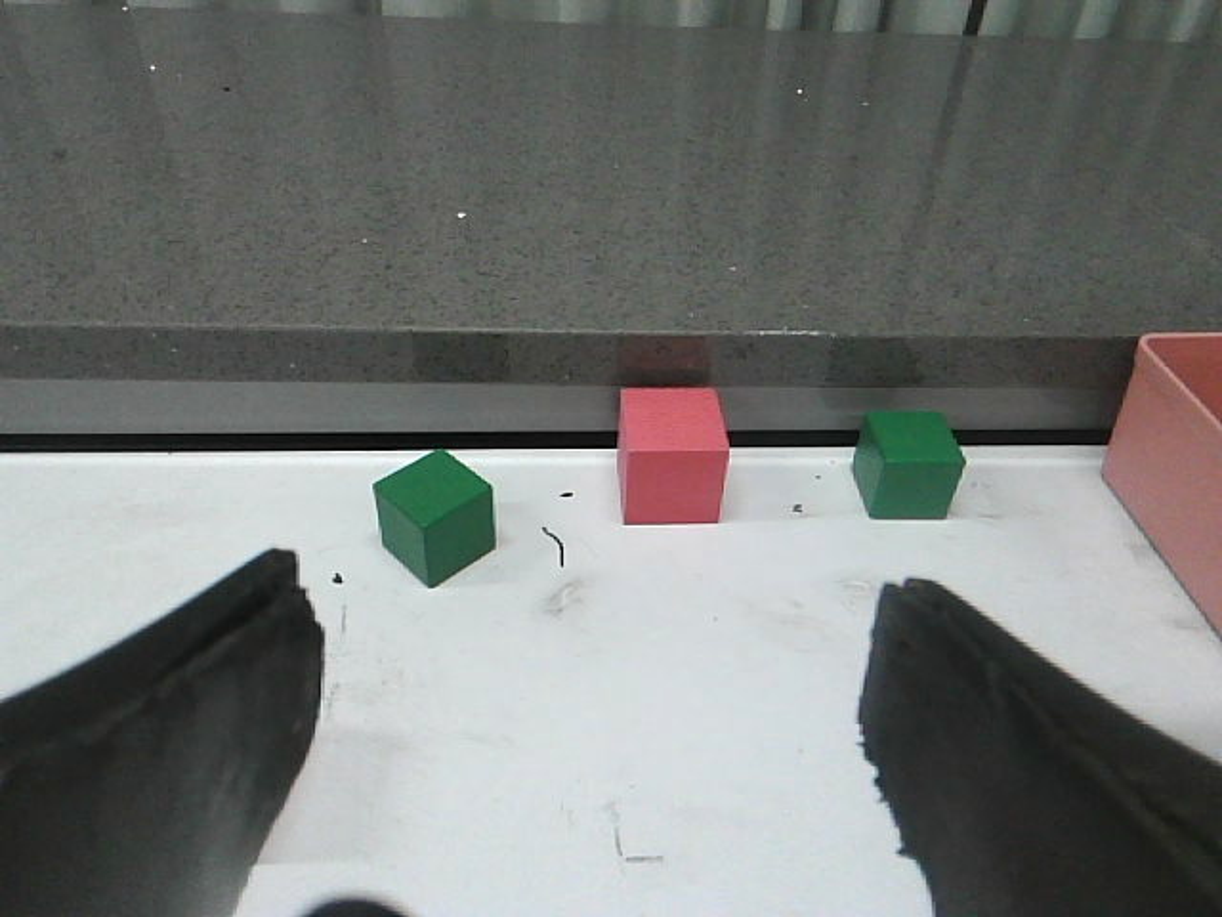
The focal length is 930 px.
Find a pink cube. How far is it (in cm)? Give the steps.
Position in the image: (673, 428)
Edges: (674, 388), (674, 522)
Size in pixels = 522 - 388 = 134 px
Physical size ≈ 8.2 cm
Distance from the camera = focal length · physical size / size in pixels = 930 · 8.2 / 134 = 56.9 cm
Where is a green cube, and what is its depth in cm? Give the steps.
Position in the image: (434, 505)
Edges: (411, 465), (464, 567)
Size in pixels = √((464 - 411)² + (567 - 465)²) = 115 px
Physical size ≈ 6.5 cm
Distance from the camera = focal length · physical size / size in pixels = 930 · 6.5 / 115 = 52.6 cm
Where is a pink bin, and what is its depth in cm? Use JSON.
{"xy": [1165, 449], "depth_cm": 54.9}
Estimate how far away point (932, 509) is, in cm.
57.9
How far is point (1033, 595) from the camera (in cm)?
53.9
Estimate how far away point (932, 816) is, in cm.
9.8
